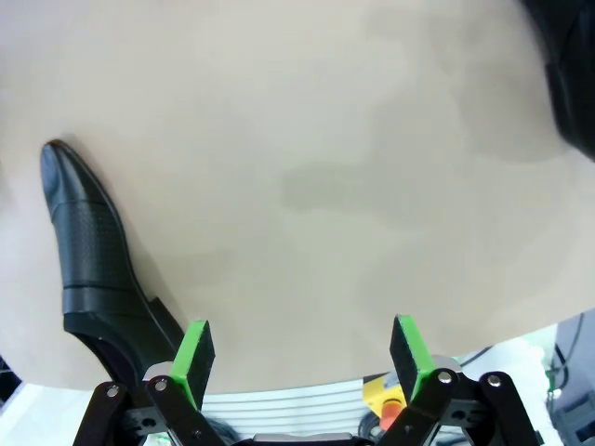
The spot at x=60, y=180 appears at a camera distance of 258 millimetres.
Straight-line distance, the spot at x=275, y=68 to the spot at x=535, y=101: 203 millimetres.
The z-distance from the camera to the spot at x=36, y=103 is 262 millimetres.
The 3D distance between the spot at x=468, y=34 and the spot at x=60, y=180 comes to 363 millimetres.
The spot at x=275, y=68 is at a depth of 227 millimetres.
The spot at x=564, y=59 has a depth from the camera of 171 millimetres.
From the look of it, the spot at x=270, y=74 is 230 millimetres from the camera.
